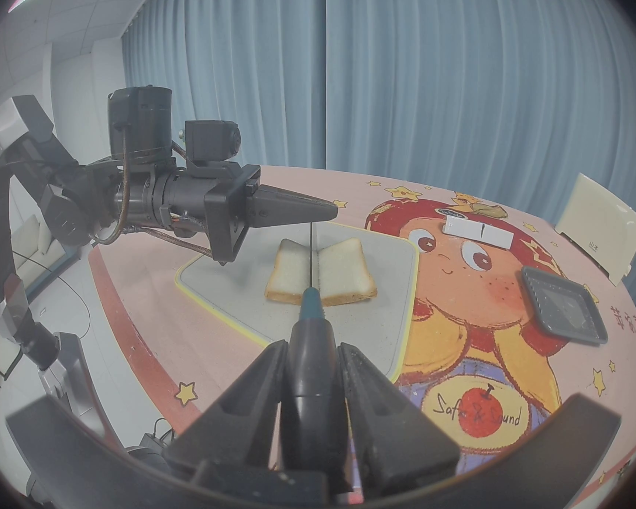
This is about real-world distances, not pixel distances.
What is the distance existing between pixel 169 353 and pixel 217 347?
0.154ft

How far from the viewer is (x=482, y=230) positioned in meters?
0.23

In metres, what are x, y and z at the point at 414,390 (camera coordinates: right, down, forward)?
(0.068, 0.097, 0.110)

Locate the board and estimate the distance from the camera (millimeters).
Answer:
(234,291), 185 millimeters

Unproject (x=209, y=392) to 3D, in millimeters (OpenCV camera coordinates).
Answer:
(-79, 102, 110)

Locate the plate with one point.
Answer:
(560, 305)

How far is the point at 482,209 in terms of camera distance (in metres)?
0.34

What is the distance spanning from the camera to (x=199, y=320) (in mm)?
158

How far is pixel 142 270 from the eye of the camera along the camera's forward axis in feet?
0.69

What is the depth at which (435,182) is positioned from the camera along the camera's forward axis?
2.726 feet

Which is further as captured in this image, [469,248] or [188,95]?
[188,95]

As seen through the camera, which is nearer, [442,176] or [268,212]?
[268,212]

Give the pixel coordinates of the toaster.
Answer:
(602,225)

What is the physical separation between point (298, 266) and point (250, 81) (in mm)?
1393

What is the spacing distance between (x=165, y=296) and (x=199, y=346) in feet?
0.28

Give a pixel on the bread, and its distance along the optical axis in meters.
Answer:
(345, 269), 0.190 meters

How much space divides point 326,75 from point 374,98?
26.1cm

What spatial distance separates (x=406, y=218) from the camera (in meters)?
0.30

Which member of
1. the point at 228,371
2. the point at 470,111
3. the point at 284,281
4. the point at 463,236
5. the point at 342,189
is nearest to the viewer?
the point at 228,371

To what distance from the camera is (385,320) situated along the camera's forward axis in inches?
6.12

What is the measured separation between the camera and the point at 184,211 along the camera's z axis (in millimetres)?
126
